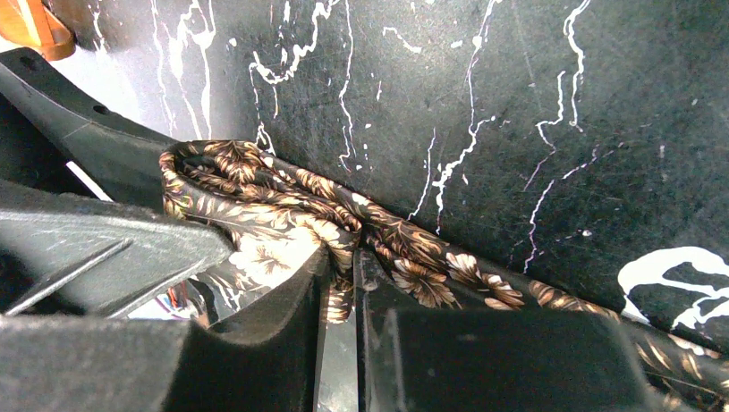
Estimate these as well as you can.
As far as I can tell, pixel (699, 257) is 7.9 cm from the camera.
In this image, the depth of pixel (714, 146) is roughly 7.1 cm.
The estimated depth of pixel (639, 197) from the camera is 8.3 cm.
Relative to the camera, pixel (197, 16) sits at a depth of 16.6 cm.
Relative to the camera, pixel (158, 11) sits at a depth of 18.7 cm.
From the lens, pixel (34, 264) is about 13.8 cm away.
